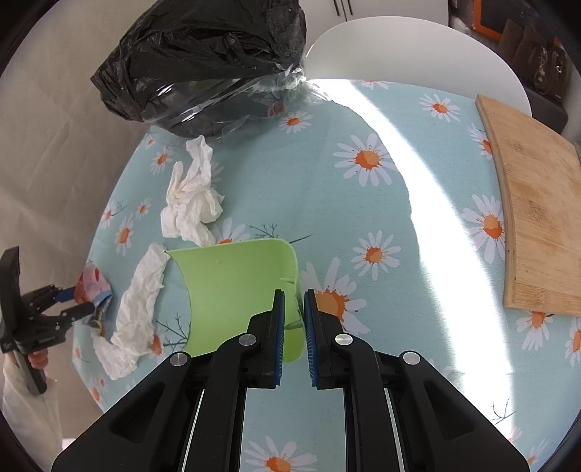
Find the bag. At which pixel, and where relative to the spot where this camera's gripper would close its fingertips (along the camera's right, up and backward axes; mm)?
[203, 69], offset (-66, 166, 7)

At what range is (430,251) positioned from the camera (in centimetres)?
14.6

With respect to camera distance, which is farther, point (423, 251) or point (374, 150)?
point (374, 150)

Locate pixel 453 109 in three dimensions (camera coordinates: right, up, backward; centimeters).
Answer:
(19.5, 15.7, -17.7)

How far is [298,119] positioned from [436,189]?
0.169 metres

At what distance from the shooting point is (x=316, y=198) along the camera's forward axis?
19.0 centimetres

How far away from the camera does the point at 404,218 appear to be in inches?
6.34

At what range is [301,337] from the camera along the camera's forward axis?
133mm

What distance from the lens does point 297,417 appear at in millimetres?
133

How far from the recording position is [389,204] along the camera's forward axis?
0.553 ft

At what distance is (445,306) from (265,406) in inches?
6.22

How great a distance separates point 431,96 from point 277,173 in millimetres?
221

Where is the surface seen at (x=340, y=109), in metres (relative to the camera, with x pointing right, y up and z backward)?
(0.058, 0.152, -0.221)

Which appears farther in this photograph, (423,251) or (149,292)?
(149,292)

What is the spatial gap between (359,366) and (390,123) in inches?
8.92

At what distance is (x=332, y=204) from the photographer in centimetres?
18.4

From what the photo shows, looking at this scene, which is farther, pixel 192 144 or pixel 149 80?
pixel 192 144

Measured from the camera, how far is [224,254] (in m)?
0.135

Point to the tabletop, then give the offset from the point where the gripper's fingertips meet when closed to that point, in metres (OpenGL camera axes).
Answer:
[417, 218], offset (0.101, 0.055, -0.028)
